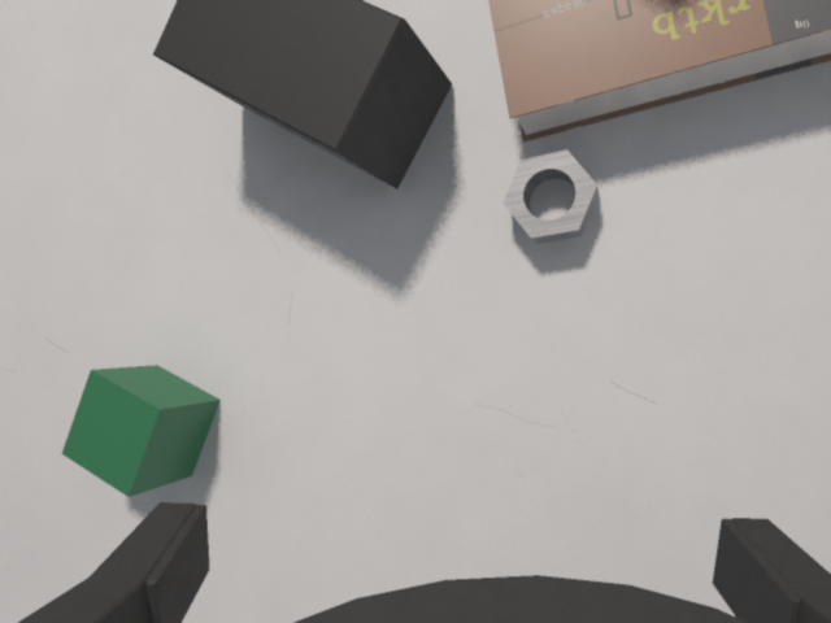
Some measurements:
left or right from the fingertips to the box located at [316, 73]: left
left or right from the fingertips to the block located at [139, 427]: left
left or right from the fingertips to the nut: right
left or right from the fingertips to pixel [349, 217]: left
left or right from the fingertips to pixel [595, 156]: right
